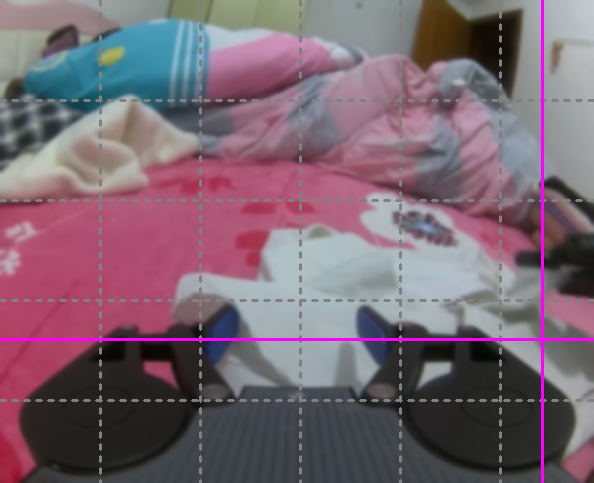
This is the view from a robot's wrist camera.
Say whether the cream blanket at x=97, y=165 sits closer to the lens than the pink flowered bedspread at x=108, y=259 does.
Nope.

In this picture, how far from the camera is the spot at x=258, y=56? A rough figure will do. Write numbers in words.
Fifty-one centimetres.

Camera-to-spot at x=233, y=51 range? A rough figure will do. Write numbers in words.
Forty-nine centimetres.

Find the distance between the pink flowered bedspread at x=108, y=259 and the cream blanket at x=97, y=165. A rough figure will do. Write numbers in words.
Twenty centimetres.

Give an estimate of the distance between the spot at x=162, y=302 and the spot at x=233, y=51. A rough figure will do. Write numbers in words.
Fifty-four centimetres.

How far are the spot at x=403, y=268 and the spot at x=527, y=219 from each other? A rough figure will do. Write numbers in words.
Sixty centimetres.

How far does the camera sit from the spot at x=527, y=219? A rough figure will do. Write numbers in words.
Fifty-seven centimetres.

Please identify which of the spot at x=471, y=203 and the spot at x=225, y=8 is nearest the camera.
The spot at x=471, y=203.

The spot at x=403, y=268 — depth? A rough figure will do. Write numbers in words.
Twenty-six centimetres.

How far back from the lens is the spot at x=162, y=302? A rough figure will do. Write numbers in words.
Nineteen centimetres.

